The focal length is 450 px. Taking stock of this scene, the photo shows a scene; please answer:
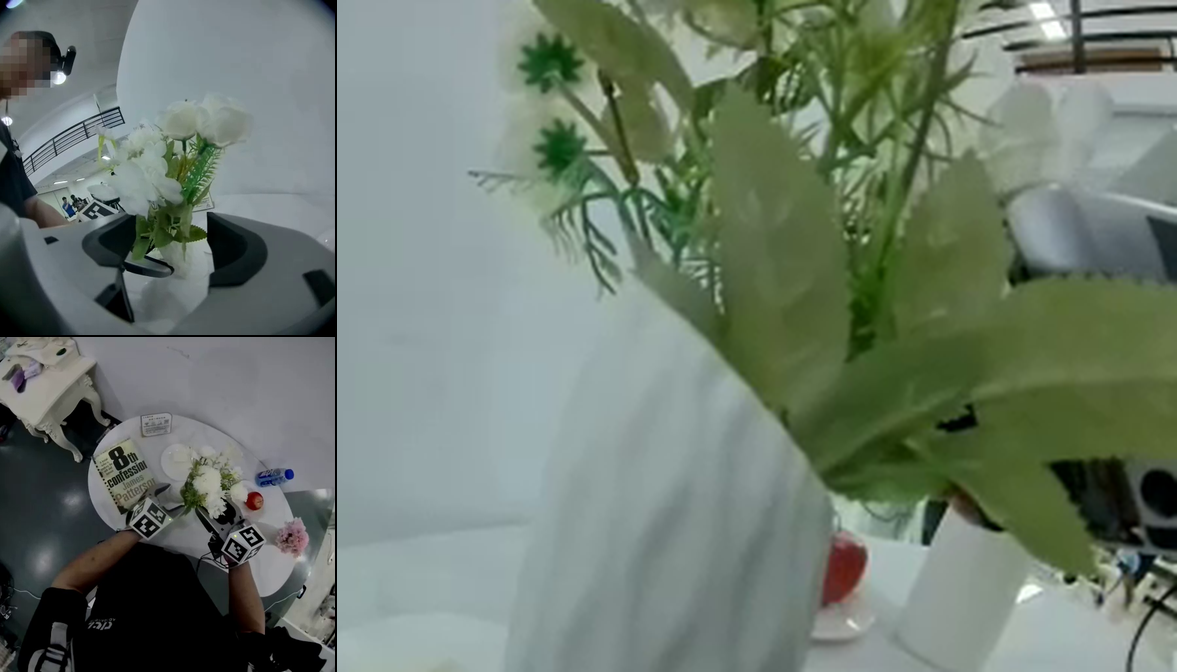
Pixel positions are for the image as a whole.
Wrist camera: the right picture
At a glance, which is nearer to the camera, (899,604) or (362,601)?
(362,601)

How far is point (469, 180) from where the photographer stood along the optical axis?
37.6 centimetres

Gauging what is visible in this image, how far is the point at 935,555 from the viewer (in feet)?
1.200

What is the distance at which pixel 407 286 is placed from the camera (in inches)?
13.31

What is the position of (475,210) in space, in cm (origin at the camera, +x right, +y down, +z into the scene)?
(-24.4, -13.0, 38.0)

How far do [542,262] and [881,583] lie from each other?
0.513m

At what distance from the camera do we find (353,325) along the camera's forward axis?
0.304m

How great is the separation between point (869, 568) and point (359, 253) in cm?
64.9

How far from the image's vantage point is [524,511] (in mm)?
404

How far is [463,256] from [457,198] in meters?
0.053

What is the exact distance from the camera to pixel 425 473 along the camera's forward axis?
338mm

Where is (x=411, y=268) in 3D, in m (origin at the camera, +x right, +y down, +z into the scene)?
(-0.293, -0.082, 0.341)

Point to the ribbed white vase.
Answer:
(648, 613)

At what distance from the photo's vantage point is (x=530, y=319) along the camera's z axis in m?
0.416

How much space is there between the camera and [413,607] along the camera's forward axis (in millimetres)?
208

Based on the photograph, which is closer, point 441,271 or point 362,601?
point 362,601

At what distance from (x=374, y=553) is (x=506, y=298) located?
265 millimetres

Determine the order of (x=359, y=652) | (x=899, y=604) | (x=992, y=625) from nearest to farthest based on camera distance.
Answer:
(x=359, y=652), (x=992, y=625), (x=899, y=604)
